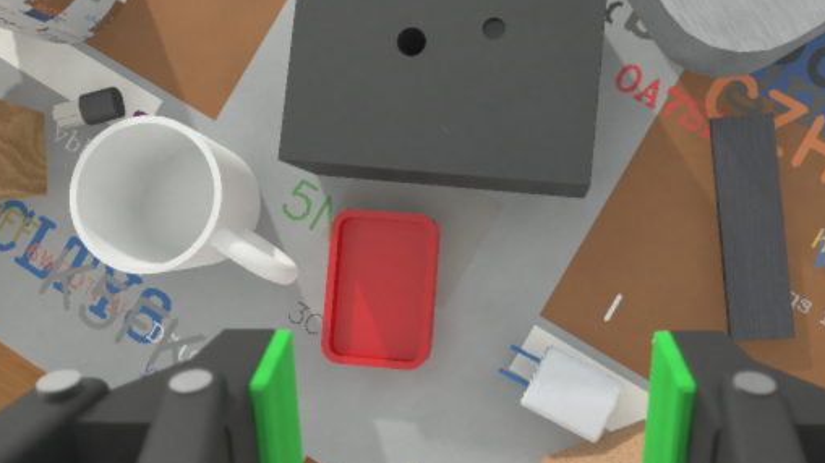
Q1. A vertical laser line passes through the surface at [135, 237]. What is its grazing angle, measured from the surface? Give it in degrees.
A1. Approx. 5 degrees.

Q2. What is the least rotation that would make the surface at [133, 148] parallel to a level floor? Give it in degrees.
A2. Approx. 86 degrees.

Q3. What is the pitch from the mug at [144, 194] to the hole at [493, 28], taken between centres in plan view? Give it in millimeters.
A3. Approx. 172 mm.

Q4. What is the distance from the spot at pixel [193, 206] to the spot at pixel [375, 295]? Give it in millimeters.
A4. Approx. 105 mm.

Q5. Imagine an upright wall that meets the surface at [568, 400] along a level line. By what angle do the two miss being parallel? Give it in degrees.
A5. Approx. 90 degrees.

